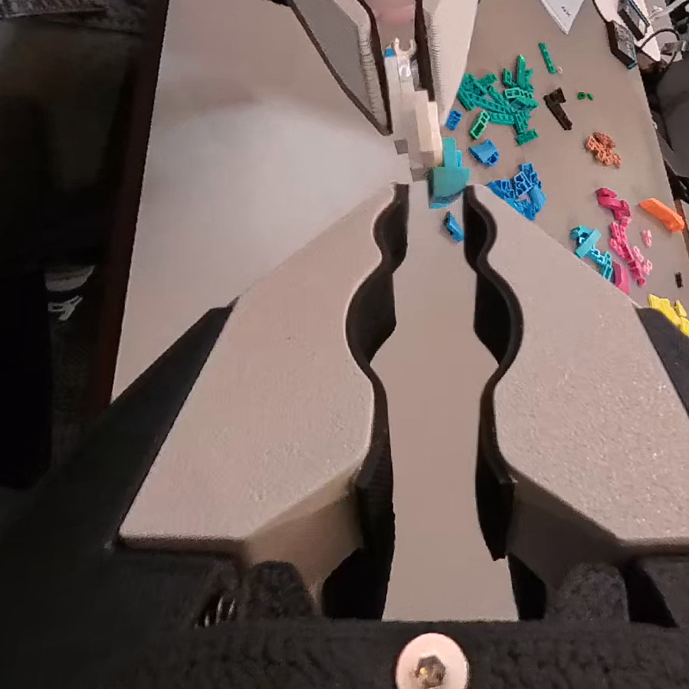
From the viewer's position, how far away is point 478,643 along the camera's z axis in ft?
0.18

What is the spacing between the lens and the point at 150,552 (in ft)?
0.24

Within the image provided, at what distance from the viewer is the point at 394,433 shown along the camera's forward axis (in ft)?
1.08

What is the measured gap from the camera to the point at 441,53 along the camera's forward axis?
143 millimetres

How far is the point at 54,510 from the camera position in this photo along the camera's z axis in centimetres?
7.7

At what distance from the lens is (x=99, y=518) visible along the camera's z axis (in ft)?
0.25

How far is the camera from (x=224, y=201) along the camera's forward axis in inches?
11.92

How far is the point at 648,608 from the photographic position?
6.2 cm

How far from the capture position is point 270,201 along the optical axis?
0.32 meters
